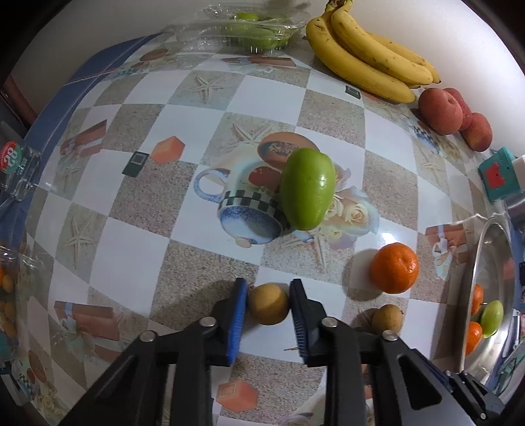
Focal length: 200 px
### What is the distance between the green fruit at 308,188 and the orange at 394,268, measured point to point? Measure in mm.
It's about 77 mm.

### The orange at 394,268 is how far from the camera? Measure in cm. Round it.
The orange at 394,268 sits about 11 cm away.

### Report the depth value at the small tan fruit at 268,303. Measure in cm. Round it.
It's 11 cm away.

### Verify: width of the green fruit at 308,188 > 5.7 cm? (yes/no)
no

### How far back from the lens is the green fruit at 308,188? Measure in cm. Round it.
Depth: 11 cm.

